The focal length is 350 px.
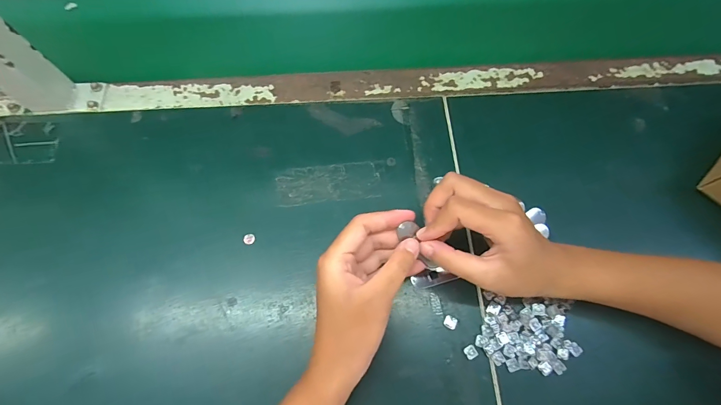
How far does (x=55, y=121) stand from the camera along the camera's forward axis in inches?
15.27

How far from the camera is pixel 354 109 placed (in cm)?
39.6

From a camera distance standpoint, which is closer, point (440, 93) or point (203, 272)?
point (203, 272)

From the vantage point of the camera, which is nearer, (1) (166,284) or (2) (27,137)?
(1) (166,284)

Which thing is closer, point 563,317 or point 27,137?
point 563,317

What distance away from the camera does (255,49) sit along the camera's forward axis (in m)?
0.78

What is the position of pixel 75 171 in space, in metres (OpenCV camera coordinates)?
(-0.296, -0.032, 0.364)

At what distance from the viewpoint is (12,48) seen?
1.091ft

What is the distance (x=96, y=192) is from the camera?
1.171ft

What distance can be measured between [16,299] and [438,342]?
15.29 inches

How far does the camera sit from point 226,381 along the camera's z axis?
11.80 inches

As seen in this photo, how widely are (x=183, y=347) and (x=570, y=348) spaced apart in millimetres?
343

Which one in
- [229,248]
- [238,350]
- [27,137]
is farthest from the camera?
[27,137]

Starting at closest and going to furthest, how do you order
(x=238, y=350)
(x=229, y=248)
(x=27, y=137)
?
(x=238, y=350)
(x=229, y=248)
(x=27, y=137)

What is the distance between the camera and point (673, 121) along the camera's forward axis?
0.39 m

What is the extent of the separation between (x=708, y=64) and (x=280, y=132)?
1.672ft

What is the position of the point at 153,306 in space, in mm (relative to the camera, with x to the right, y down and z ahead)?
(-190, 95, 322)

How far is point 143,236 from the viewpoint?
34.5 centimetres

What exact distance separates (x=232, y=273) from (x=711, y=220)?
0.50m

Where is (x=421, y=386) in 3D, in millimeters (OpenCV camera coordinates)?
(51, 156, 297)

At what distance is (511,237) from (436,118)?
7.53 inches

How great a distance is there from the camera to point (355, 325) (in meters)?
0.24

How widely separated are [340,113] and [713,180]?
387mm
